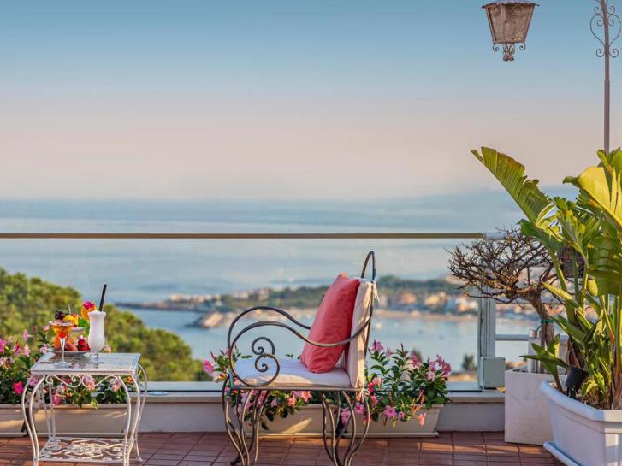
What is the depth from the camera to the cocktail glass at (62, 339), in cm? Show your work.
Edge pixels: (61, 319), (61, 367)
True size parallel to the image plane ≈ 22.7 cm
Size in the image = 367 - 319 = 48 px
Focal length ≈ 1020 px
Depth = focal length · true size / size in the image = 1020 · 22.7 / 48 = 482.4 cm
